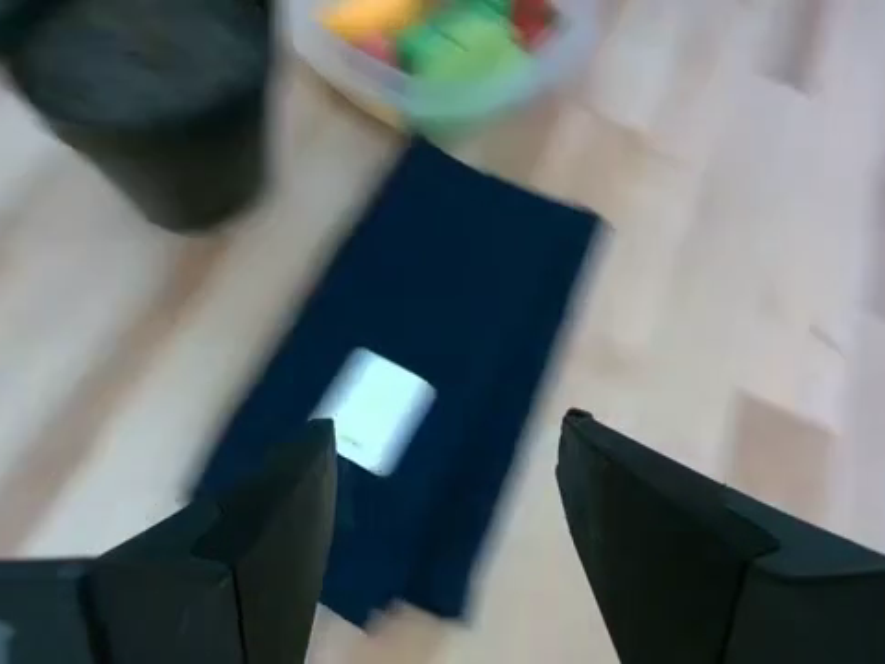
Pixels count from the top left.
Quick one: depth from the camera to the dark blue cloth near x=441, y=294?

Its depth is about 30.1 centimeters.

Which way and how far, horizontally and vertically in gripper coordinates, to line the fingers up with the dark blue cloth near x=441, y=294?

It's 1.6 centimeters to the right and 2.6 centimeters down.

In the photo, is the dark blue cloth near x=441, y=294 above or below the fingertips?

In the photo, the dark blue cloth near x=441, y=294 is above the fingertips.

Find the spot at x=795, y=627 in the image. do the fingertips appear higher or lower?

In the image, the fingertips appear higher than the spot at x=795, y=627.

